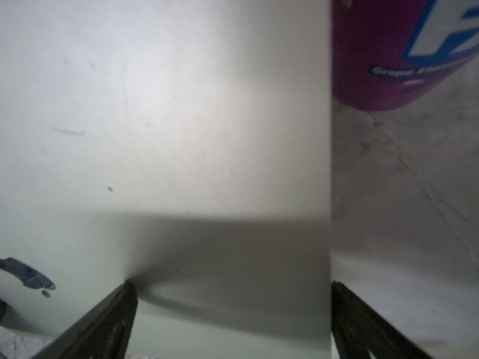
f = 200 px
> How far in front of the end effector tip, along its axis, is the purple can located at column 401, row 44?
That'd be 1.4 cm.
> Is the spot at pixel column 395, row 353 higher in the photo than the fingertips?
No.
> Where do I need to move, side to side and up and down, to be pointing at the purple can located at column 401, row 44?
The offset is 5.4 cm right and 9.5 cm up.
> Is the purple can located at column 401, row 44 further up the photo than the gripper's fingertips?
Yes.
